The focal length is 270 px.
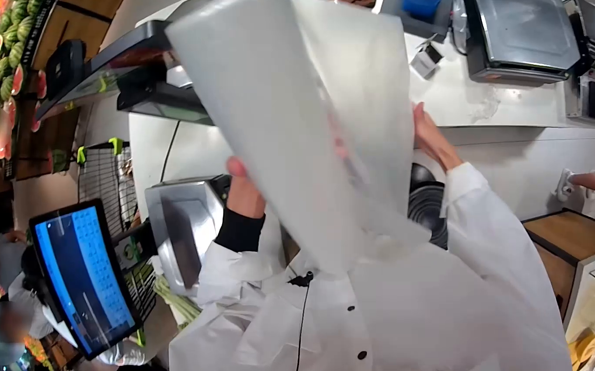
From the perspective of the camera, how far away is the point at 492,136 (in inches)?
46.97

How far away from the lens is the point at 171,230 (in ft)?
2.411

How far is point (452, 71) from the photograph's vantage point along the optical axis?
2.084 feet

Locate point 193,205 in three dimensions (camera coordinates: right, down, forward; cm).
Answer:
(-29.4, 5.3, 71.4)

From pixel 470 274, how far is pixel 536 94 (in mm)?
730

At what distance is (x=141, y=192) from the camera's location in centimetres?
89.7

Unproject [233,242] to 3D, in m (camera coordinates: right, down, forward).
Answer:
(-0.097, 0.083, 0.386)

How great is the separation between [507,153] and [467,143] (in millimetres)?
338

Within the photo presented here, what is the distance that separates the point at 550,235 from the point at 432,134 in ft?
3.556

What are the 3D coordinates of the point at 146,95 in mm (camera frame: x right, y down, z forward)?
(-283, -159, 416)

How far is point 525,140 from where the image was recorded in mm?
1171

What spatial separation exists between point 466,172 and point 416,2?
0.483 metres

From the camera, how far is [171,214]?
72.6 centimetres

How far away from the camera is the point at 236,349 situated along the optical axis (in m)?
0.291

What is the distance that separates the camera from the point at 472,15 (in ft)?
1.613

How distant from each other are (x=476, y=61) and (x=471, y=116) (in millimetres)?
165

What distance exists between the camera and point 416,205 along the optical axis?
94.2 centimetres
